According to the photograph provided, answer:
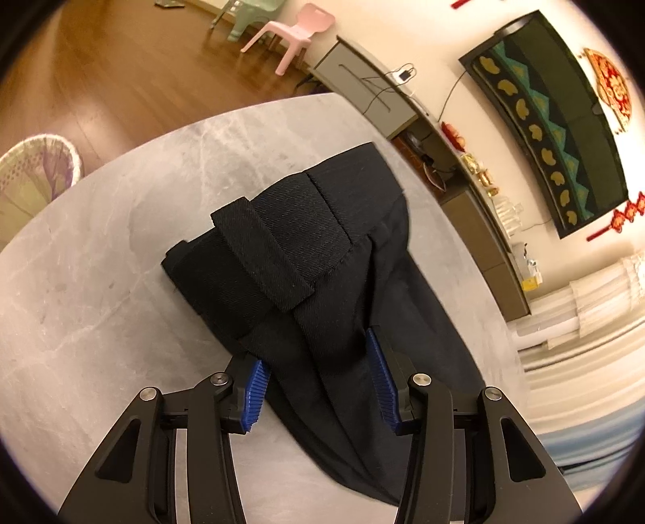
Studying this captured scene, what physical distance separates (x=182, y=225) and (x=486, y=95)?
5.867 ft

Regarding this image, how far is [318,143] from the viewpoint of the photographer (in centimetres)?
30.9

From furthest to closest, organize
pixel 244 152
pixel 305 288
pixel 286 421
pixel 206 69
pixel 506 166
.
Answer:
pixel 506 166
pixel 206 69
pixel 244 152
pixel 286 421
pixel 305 288

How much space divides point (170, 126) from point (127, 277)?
904 mm

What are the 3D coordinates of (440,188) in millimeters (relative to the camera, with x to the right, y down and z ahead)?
(776, -506, 1408)

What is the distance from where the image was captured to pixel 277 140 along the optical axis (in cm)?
26.0

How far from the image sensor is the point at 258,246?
111mm

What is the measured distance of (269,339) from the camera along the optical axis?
0.396 feet

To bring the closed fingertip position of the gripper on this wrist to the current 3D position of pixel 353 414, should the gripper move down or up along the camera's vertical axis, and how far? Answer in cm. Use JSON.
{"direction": "down", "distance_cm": 7.6}

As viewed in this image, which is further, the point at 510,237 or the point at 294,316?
the point at 510,237

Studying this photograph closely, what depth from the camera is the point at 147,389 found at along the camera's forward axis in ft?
0.207

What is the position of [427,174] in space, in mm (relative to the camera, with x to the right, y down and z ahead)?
(671, -581, 1372)

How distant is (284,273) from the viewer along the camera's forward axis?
4.52 inches

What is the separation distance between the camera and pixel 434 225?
1.482 feet

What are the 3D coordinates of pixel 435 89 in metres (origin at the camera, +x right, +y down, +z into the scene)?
(0.770, -1.178, 1.197)

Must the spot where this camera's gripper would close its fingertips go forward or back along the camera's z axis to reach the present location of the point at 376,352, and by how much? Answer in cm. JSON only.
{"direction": "back", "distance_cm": 3.3}

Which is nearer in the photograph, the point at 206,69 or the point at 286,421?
the point at 286,421

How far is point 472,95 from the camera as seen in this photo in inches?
43.36

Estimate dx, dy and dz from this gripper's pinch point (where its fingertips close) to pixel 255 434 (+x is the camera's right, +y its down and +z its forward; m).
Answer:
(-0.043, 0.079, 0.008)

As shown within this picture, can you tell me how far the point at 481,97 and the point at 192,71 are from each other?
1.729 m

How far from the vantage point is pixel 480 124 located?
47.36 inches

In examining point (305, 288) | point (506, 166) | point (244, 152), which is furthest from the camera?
point (506, 166)

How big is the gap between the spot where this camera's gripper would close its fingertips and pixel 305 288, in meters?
0.028

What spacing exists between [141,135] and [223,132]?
0.741 m

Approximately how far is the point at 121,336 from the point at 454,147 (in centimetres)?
172.7

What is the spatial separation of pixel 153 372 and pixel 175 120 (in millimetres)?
991

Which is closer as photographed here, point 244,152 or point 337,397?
point 337,397
